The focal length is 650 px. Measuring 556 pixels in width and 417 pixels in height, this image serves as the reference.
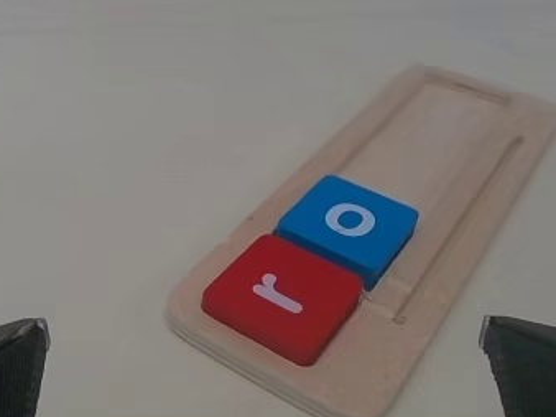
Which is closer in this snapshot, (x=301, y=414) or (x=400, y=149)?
(x=301, y=414)

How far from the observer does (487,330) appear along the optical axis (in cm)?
10.8

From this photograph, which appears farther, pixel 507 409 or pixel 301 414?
pixel 301 414

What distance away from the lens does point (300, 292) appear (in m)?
0.169

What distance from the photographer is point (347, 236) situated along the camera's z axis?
184mm

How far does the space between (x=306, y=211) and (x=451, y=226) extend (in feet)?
0.161

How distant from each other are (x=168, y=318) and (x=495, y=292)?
93 mm

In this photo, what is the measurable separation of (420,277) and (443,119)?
0.090 m

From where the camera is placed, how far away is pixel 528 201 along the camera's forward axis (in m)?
0.224

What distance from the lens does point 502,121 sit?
0.261 meters

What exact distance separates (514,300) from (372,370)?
5.2 centimetres

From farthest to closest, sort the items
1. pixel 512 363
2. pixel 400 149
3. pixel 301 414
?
pixel 400 149
pixel 301 414
pixel 512 363

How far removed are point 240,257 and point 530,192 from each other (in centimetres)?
11.0

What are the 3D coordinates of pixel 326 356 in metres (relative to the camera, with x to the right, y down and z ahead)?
(0.012, 0.037, 0.162)

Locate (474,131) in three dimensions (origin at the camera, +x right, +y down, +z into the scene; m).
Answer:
(0.072, -0.028, 0.253)

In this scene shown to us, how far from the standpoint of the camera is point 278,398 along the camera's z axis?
15.6cm

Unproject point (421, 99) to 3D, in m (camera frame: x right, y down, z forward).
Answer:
(0.056, -0.042, 0.268)

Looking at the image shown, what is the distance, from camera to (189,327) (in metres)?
0.165

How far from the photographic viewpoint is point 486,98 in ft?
0.894

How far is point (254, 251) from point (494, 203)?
0.285 feet

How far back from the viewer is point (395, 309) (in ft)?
0.581

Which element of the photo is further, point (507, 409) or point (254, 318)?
point (254, 318)

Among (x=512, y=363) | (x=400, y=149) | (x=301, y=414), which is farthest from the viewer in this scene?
(x=400, y=149)
